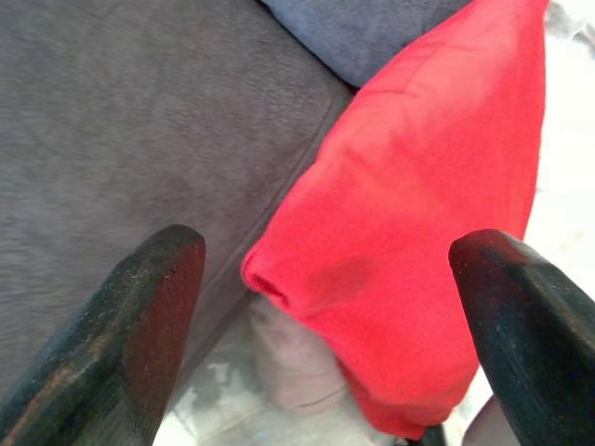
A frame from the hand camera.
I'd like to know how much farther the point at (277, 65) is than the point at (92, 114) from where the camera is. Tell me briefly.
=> My estimate is 0.057 m.
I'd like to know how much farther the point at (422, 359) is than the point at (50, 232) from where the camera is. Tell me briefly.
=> My estimate is 0.107 m.
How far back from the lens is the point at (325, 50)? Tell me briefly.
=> 0.248 m, roughly.
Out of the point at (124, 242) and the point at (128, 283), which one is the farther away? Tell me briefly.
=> I'd go with the point at (124, 242).
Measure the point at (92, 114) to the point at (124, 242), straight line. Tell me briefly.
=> approx 0.064 m
